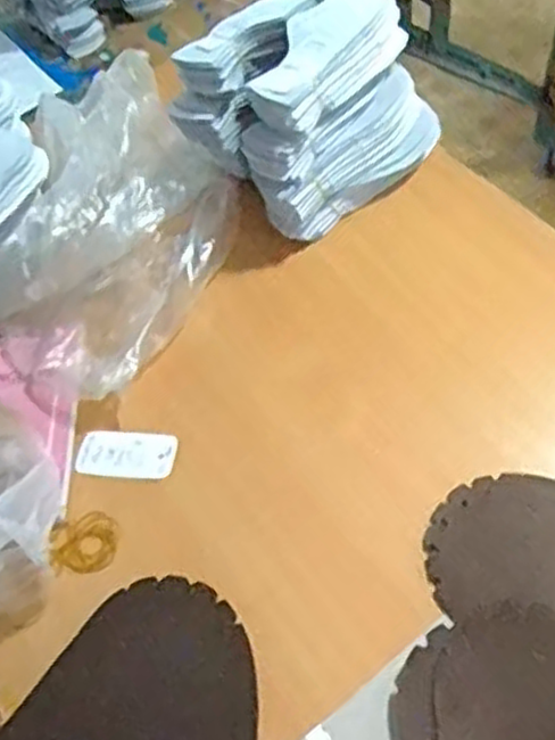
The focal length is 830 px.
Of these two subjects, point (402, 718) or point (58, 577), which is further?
point (58, 577)

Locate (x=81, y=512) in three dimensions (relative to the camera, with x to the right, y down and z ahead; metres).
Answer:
(-0.192, 0.139, 0.835)

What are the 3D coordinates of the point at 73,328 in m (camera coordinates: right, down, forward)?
(-0.231, -0.048, 0.952)

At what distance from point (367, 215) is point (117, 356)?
1.145 ft

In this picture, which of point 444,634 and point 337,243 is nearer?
point 444,634

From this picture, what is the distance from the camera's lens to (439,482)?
2.913 ft

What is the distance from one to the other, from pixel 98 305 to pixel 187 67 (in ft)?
0.980

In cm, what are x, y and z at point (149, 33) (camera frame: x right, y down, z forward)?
(-20.6, -54.1, 131.4)

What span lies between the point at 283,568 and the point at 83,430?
252 mm

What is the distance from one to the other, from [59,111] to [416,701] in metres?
0.816

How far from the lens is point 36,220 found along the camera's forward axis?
0.905m

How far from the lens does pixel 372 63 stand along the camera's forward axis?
957 millimetres

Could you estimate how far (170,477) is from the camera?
85.9 cm

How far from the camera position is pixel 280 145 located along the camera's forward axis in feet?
2.970

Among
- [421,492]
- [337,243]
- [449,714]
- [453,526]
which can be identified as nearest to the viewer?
[449,714]

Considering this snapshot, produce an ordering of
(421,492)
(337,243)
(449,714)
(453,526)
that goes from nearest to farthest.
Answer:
(449,714) → (453,526) → (421,492) → (337,243)

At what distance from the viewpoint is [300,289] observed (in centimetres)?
93.8

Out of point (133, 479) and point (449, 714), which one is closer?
point (449, 714)

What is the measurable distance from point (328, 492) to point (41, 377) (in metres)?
0.332

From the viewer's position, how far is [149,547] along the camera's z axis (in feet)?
2.711

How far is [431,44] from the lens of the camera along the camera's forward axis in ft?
4.970

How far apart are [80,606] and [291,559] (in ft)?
0.675

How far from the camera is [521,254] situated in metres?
1.027
